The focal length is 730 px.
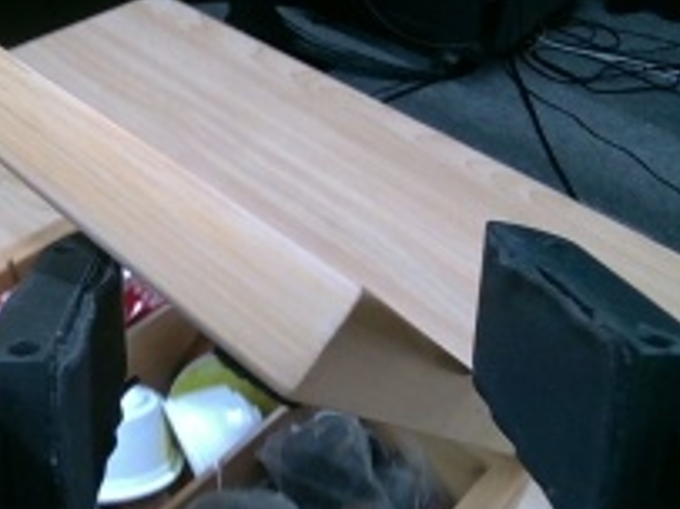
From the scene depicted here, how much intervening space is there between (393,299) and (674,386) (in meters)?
0.345

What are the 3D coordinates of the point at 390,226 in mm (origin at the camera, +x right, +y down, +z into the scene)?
(29, -18, 462)

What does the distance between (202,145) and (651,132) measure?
1428 mm

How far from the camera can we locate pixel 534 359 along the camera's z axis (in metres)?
0.087

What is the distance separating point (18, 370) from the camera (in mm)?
66

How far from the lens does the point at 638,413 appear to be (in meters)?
0.074

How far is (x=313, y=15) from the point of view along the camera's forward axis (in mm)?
1736

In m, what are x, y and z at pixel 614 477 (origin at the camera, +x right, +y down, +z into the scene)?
(0.026, 0.022, 0.076)

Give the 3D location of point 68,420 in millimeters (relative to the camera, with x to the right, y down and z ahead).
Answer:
(-27, 16, 70)

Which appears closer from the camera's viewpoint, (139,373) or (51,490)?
(51,490)

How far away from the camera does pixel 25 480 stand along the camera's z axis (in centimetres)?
6.9

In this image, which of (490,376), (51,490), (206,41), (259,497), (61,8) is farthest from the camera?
(61,8)

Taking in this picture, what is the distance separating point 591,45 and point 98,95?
1.668 metres

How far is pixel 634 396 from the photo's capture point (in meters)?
0.073

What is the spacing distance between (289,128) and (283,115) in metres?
0.017

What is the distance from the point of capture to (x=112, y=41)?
59.8 centimetres

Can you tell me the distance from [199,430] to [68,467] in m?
0.213

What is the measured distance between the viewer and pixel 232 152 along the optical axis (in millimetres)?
502

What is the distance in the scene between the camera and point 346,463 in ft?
0.878

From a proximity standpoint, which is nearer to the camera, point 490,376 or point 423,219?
point 490,376

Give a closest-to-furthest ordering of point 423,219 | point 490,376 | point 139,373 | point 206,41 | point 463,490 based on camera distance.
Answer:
1. point 490,376
2. point 463,490
3. point 139,373
4. point 423,219
5. point 206,41

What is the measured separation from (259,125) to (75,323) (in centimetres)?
46.3

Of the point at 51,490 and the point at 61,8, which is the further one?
the point at 61,8
